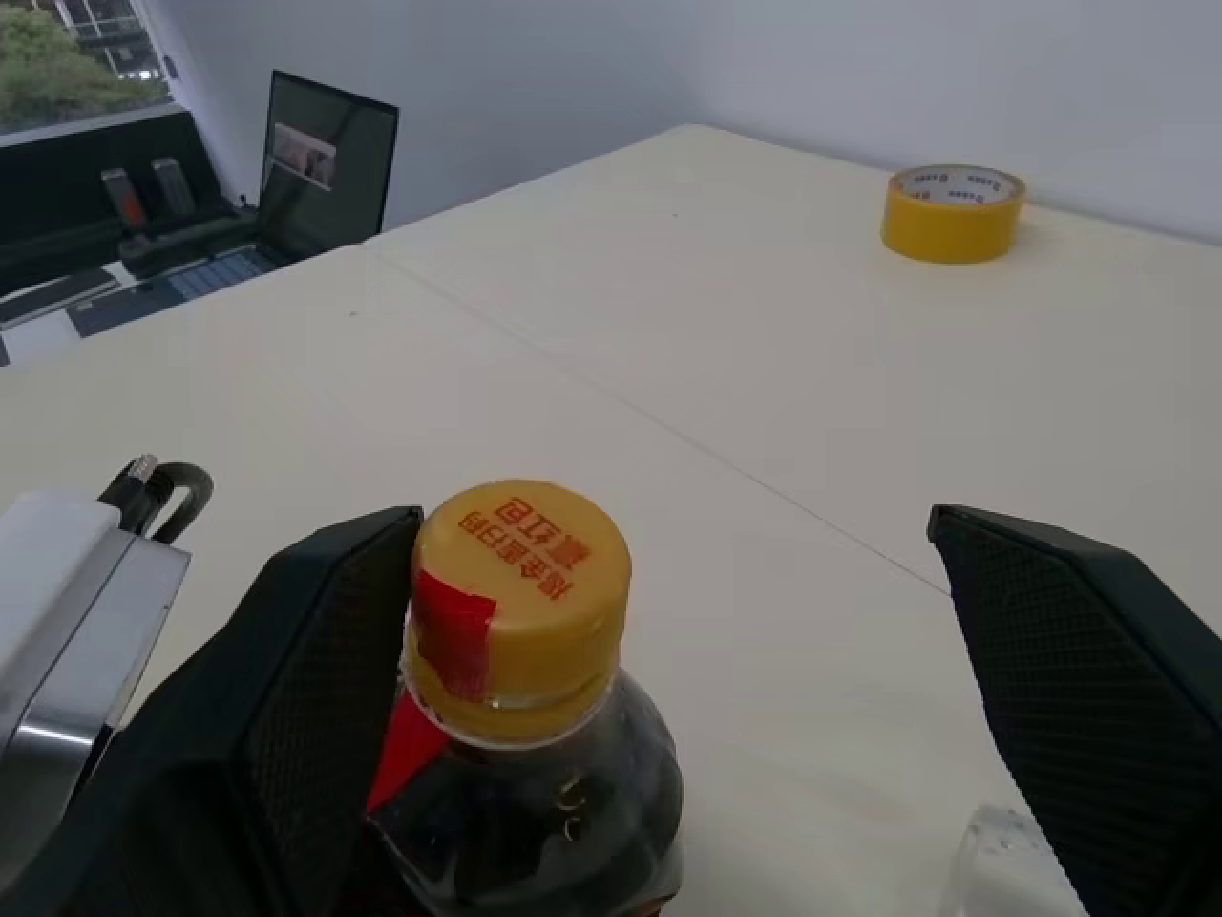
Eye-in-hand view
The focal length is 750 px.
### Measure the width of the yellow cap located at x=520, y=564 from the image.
25 millimetres.

